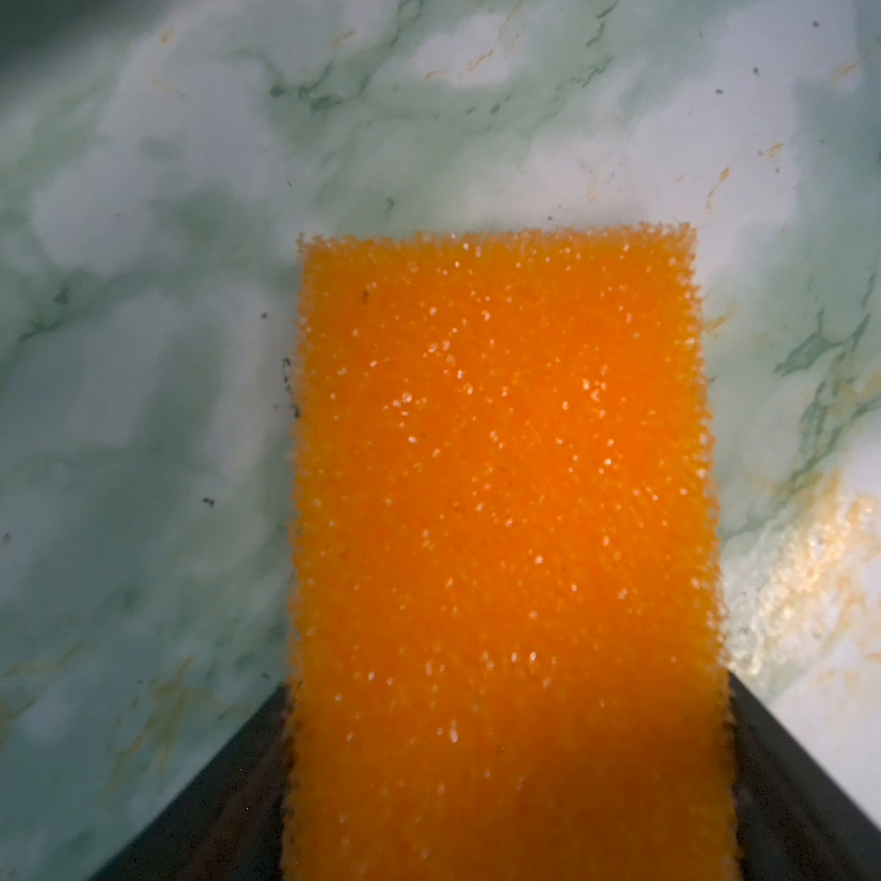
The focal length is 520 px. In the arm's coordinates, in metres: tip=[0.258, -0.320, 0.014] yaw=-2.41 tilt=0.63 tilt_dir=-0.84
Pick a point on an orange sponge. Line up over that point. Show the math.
Orange sponge: at (505, 530)
Going straight down, the gripper lands at: (504, 698)
Offset right in the image: about 0.001 m
Offset up in the image: about 0.029 m
Image right, in the arm's axes = (cos(yaw), sin(yaw)) = (cos(-2.41), sin(-2.41)) = (-0.744, -0.668)
Image up, in the arm's axes = (-sin(yaw), cos(yaw)) = (0.668, -0.744)
Move = offset right * image right + offset up * image up = 0.001 * (-0.744, -0.668) + 0.029 * (0.668, -0.744) = (0.019, -0.022) m
Target = tip + move = (0.258, -0.320) + (0.019, -0.022) = (0.277, -0.342) m
Distance to move = sqrt(0.019^2 + (-0.022)^2) = 0.029 m
Lined up before moving (within 0.02 m)? 0.029 >= 0.02, so no
